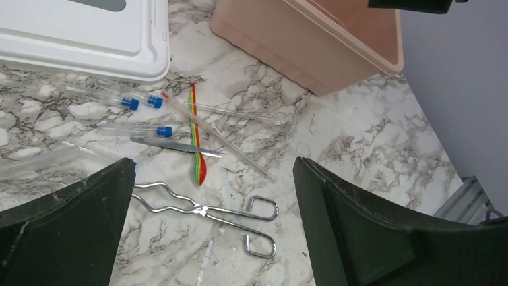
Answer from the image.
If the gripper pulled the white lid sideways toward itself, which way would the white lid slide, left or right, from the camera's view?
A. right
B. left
A
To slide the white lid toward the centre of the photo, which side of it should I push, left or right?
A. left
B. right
A
